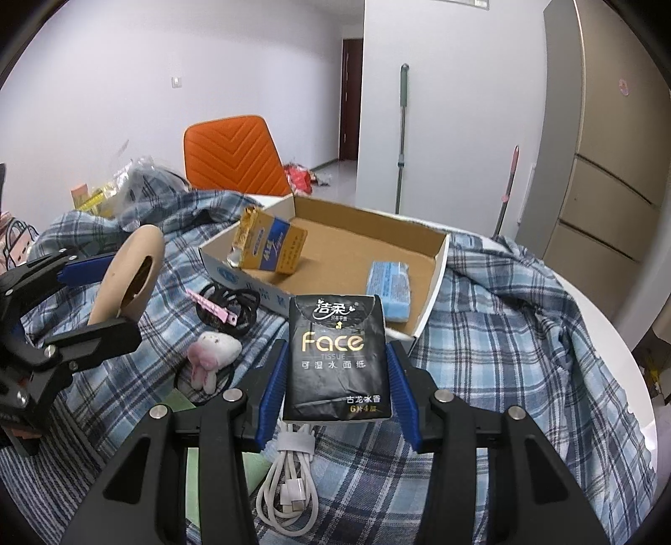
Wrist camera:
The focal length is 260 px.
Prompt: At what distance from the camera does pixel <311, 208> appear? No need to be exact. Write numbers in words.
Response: Three hundred seventy-eight millimetres.

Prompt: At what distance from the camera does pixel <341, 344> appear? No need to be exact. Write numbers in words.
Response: One hundred sixteen millimetres.

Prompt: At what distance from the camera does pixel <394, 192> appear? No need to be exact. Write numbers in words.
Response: One thousand three hundred forty-one millimetres.

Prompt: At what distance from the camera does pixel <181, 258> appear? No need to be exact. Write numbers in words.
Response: Three hundred millimetres.

